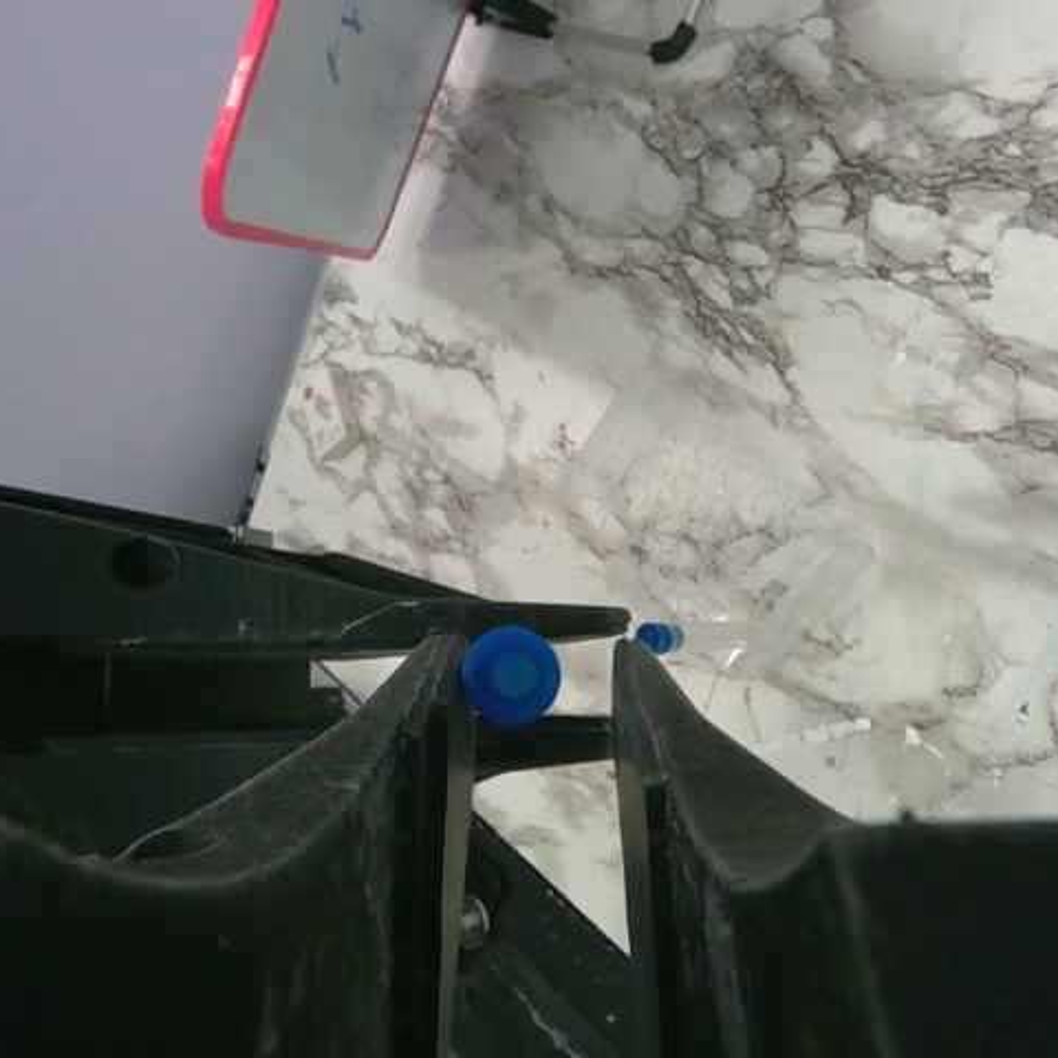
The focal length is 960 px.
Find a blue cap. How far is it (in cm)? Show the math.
Position in the image: (510, 671)
Edges: (461, 675), (560, 675)
Size in the image = 560 - 461 = 99 px
Real size ≈ 1.3 cm
Distance from the camera = focal length * real size / size in the image = 960 * 1.3 / 99 = 12.6 cm
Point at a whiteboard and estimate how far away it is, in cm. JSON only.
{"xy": [340, 65], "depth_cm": 36.0}
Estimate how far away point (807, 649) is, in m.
0.425
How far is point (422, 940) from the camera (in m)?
0.099
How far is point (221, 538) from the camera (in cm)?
18.7
